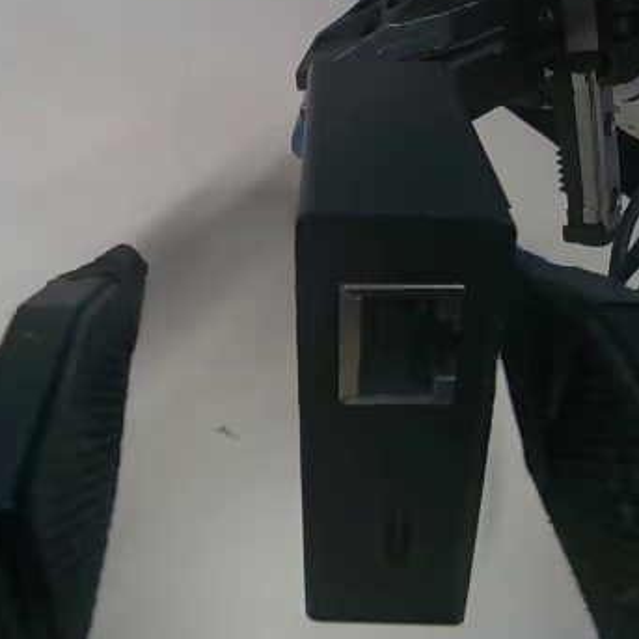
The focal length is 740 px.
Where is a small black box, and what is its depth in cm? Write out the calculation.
Position in the image: (395, 325)
Edge pixels: (299, 332), (496, 346)
Span in pixels = √((496 − 299)² + (346 − 332)²) = 197 px
Actual span ≈ 2.1 cm
Distance from the camera = focal length × actual span ÷ span in pixels = 740 × 2.1 ÷ 197 = 7.9 cm
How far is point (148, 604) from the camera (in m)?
0.170
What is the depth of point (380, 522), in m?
0.087
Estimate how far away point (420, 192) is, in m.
0.081
